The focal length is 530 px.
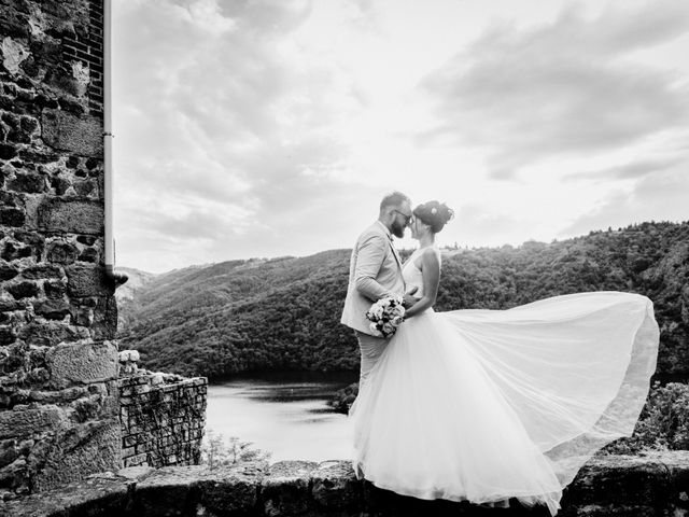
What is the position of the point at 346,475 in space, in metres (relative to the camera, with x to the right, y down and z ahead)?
(0.01, 1.14, 2.82)

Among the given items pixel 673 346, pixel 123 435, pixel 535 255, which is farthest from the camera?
pixel 535 255

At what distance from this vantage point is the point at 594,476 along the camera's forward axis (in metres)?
2.81

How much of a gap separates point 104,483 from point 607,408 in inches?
106

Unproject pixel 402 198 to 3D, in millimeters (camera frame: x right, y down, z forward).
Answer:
(346, -359, 3213)

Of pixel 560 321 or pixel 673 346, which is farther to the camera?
pixel 673 346

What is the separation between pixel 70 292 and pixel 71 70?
1665 millimetres

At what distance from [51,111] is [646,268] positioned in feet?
112

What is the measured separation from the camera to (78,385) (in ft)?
12.9

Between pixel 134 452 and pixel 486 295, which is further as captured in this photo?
pixel 486 295

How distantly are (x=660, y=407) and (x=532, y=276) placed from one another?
2865cm

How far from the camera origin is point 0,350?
361 cm

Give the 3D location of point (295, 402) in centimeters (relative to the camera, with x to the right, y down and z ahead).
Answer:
(-306, 897, 3338)

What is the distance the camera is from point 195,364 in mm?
37688

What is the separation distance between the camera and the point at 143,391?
10.0 m

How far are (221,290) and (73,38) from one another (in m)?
58.0

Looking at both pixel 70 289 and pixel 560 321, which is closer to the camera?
pixel 560 321

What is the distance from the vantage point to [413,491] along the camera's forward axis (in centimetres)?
253

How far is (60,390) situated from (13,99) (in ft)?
6.81

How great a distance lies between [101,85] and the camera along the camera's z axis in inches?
165

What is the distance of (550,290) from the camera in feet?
98.3

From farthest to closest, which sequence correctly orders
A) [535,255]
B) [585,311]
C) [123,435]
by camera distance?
[535,255], [123,435], [585,311]

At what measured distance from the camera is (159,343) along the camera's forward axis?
41844mm
